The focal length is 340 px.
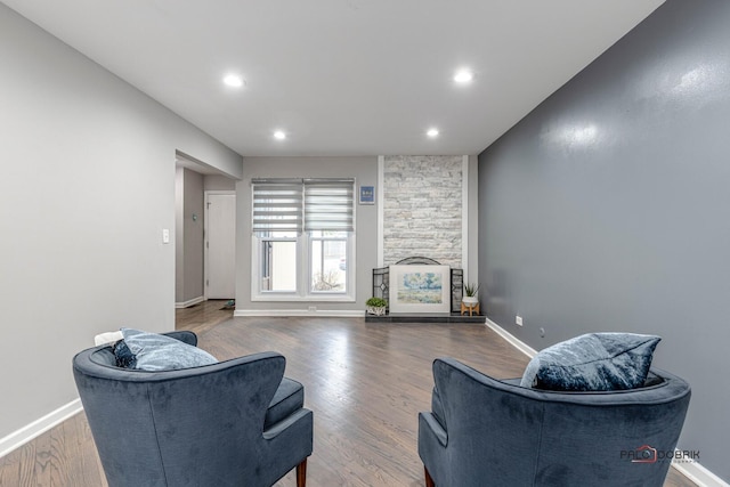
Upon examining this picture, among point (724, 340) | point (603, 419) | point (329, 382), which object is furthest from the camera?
point (329, 382)

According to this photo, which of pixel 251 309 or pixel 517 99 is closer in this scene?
pixel 517 99

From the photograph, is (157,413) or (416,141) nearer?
(157,413)

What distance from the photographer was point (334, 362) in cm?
342

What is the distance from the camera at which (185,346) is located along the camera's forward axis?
1.36 meters

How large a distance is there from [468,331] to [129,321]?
390 centimetres

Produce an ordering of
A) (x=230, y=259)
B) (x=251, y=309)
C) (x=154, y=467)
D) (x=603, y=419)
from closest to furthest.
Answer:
1. (x=603, y=419)
2. (x=154, y=467)
3. (x=251, y=309)
4. (x=230, y=259)

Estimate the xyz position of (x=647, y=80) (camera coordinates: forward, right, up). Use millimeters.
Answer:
(2070, 1701, 983)

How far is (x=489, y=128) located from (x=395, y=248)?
2266 millimetres

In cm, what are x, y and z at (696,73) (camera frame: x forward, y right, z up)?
(175, 169, 87)

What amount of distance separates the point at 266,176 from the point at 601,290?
15.7 ft

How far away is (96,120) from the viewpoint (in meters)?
2.64

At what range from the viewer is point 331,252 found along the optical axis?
570 centimetres

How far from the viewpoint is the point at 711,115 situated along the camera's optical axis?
5.52 ft

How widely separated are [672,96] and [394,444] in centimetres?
251

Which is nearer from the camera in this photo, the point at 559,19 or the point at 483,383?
the point at 483,383

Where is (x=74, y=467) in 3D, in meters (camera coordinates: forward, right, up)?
(1.83, -1.55, -1.19)

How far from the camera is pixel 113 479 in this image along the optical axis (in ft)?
3.87

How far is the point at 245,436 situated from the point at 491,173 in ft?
15.1

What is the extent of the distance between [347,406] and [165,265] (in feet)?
7.74

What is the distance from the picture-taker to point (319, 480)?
1.71 meters

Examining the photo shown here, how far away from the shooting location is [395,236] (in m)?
5.55

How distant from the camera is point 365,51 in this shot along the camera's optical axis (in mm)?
2457
